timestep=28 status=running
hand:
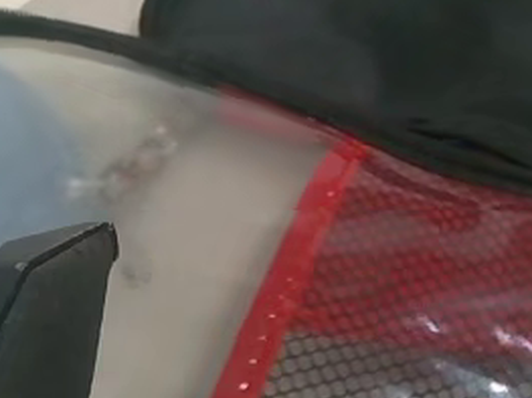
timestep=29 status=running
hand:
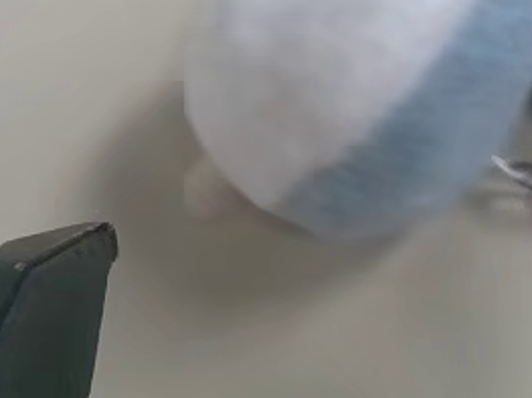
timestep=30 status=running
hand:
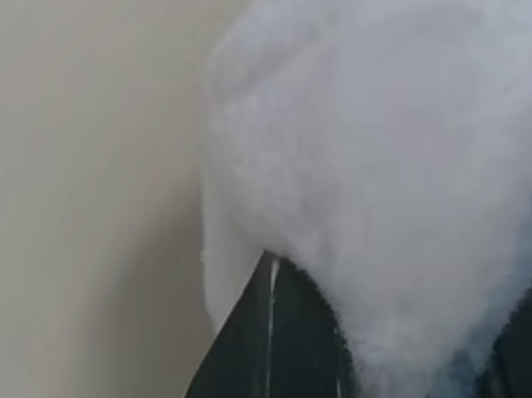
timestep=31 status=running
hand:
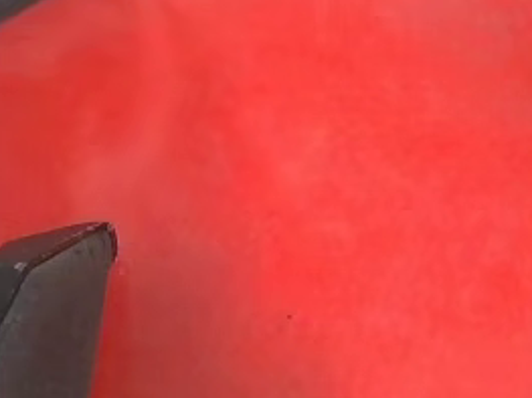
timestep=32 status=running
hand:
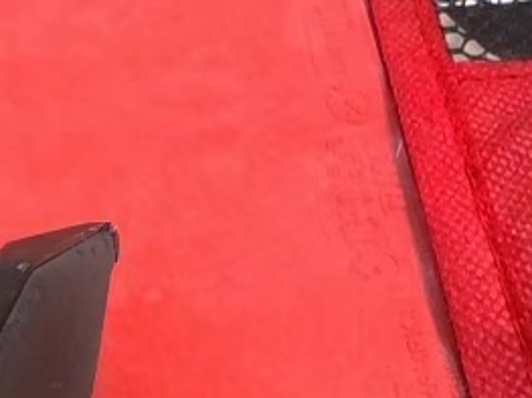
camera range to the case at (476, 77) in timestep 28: 11 inches
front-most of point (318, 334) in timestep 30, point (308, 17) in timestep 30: point (318, 334) in timestep 30
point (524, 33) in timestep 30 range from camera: 3 inches
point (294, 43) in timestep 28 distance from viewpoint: 12 inches
